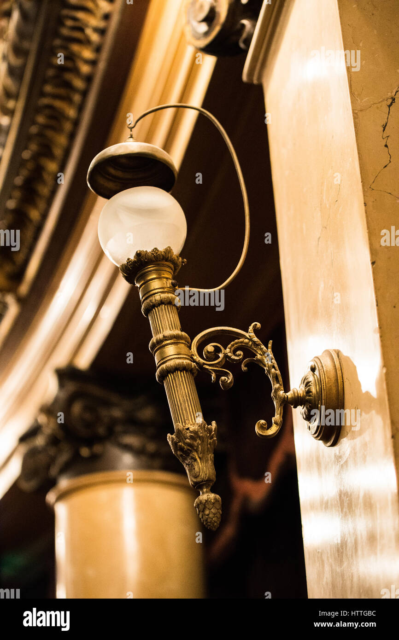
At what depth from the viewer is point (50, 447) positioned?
5094 millimetres

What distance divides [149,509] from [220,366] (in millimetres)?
3371

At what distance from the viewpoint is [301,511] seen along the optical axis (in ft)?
5.72

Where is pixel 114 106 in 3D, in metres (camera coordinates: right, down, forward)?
(-0.52, -1.33, 4.43)

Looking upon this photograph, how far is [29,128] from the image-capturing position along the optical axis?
5.05 meters

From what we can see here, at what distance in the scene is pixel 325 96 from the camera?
1.66m

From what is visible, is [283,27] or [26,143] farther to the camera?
[26,143]

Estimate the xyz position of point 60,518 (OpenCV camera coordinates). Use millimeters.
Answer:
(-948, 1353, 4863)

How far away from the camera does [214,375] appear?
1421 millimetres

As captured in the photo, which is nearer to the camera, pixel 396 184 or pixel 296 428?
pixel 396 184

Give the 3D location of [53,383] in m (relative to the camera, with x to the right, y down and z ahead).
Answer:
(-1.06, 0.46, 5.16)

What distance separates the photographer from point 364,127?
145 centimetres

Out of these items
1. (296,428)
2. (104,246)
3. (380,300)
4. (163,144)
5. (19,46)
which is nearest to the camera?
(380,300)

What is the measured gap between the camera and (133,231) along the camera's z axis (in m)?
1.50

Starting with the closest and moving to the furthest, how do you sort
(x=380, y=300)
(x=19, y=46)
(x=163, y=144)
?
(x=380, y=300), (x=163, y=144), (x=19, y=46)

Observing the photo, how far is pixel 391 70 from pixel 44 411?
402cm

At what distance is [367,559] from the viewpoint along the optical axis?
1.30 meters

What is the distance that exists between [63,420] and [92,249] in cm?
118

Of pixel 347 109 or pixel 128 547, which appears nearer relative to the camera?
pixel 347 109

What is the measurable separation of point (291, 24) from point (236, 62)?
1.29 metres

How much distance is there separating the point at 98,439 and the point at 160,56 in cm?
251

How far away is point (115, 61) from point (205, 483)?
3.49 metres

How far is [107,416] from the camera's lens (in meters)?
4.93
